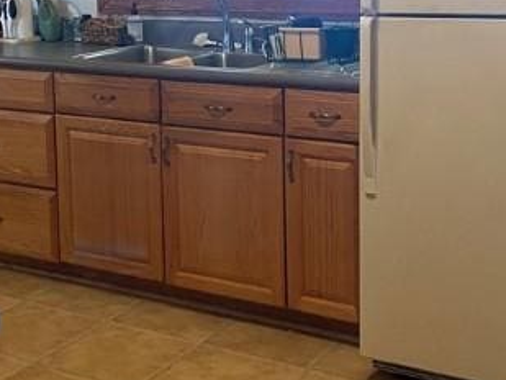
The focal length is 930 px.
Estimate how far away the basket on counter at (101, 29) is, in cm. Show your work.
Endpoints: (77, 33), (130, 36)
Actual span ≈ 21.7 cm
Span in the image = √((130 - 77)² + (36 - 33)²) = 53 px
Depth = focal length · actual span / span in the image = 930 · 21.7 / 53 = 380.8 cm
